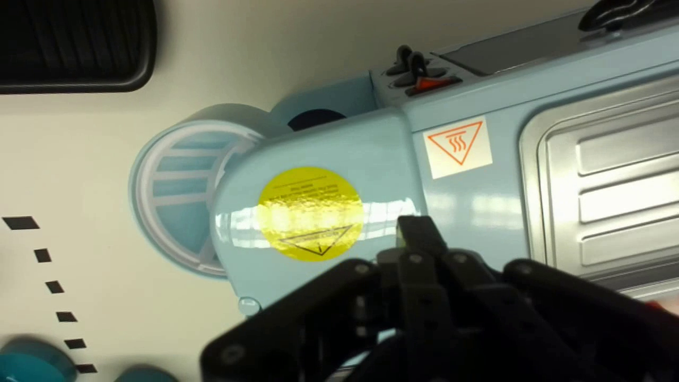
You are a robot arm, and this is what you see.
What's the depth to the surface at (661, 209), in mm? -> Depth: 248 mm.
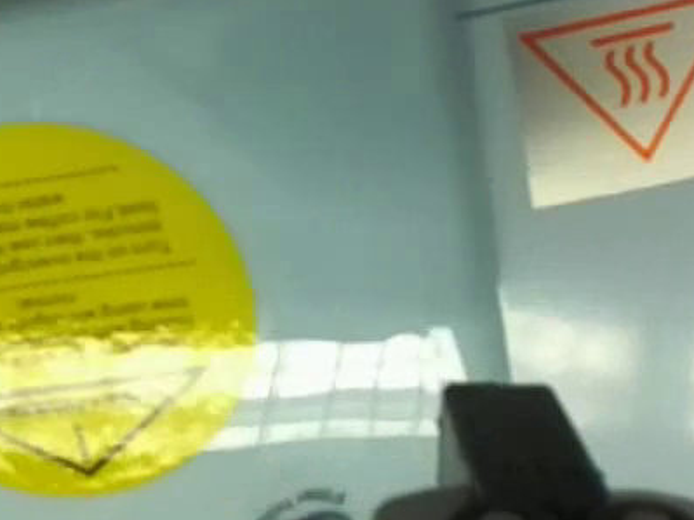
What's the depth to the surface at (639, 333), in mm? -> Depth: 210 mm.
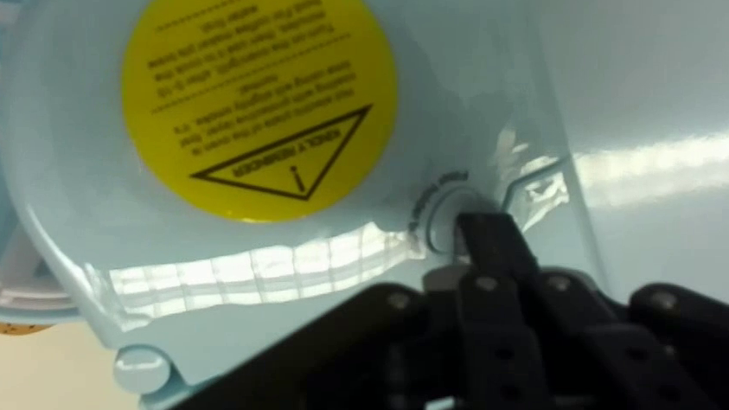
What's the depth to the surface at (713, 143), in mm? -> Depth: 185 mm.
